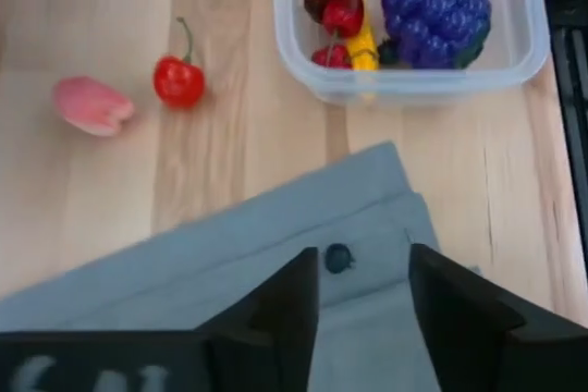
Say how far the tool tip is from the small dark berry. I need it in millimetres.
70 mm
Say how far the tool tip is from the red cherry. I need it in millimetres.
136 mm
